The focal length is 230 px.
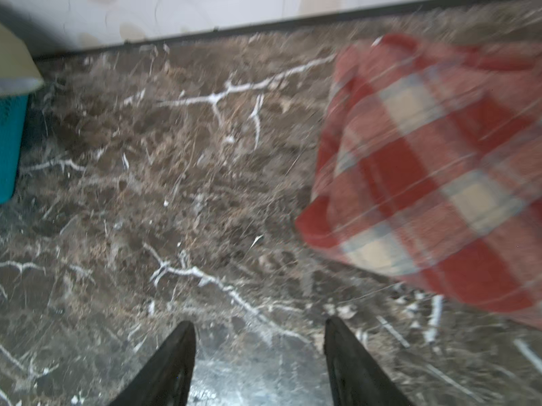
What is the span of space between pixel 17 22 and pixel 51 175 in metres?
0.31

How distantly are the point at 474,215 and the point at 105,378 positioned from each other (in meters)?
0.41

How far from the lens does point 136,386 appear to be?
6.0 cm

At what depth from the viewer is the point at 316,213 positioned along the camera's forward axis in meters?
0.20

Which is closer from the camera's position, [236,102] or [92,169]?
[236,102]

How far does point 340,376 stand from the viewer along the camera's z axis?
80 millimetres

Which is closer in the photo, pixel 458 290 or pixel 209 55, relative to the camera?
pixel 458 290

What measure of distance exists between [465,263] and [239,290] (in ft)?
0.65

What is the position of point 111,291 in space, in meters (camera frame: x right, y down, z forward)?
(-0.211, 0.110, 0.291)

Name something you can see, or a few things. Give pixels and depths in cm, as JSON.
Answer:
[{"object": "thick red-and-cream plaid skirt", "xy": [445, 158], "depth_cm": 19.4}]

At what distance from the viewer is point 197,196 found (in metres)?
0.29

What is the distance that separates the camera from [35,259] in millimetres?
339

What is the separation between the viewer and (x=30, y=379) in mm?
295

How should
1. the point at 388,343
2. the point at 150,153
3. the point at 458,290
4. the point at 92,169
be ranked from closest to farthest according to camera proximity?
the point at 458,290 < the point at 388,343 < the point at 150,153 < the point at 92,169

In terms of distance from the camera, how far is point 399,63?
0.20 meters

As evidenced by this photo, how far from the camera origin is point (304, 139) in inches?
10.45

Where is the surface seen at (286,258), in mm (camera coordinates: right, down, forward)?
(16, 55, 243)

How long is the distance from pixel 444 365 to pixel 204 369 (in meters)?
0.22
